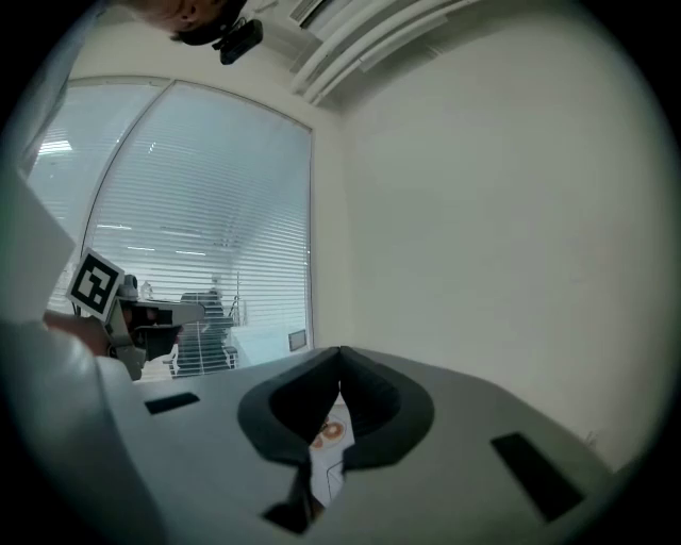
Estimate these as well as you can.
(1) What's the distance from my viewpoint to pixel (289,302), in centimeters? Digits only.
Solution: 77.5
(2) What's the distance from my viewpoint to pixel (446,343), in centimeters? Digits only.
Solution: 57.0
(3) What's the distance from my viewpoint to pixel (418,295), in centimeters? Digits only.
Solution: 68.6
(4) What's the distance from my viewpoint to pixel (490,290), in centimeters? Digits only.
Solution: 46.5
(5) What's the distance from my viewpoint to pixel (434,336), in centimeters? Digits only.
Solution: 61.2
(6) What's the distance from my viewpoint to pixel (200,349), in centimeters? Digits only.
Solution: 47.9
